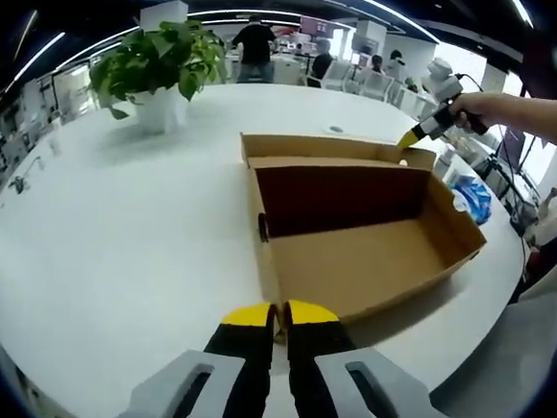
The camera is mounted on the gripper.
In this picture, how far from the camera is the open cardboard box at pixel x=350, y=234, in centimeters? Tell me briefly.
The estimated depth of the open cardboard box at pixel x=350, y=234 from the camera is 26.0cm.
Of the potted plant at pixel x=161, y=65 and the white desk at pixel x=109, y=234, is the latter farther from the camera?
No.
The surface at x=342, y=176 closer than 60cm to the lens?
Yes.
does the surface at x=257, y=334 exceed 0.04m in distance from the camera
Yes.
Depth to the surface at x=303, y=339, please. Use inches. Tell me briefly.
The distance from the camera to the surface at x=303, y=339 is 2.8in.
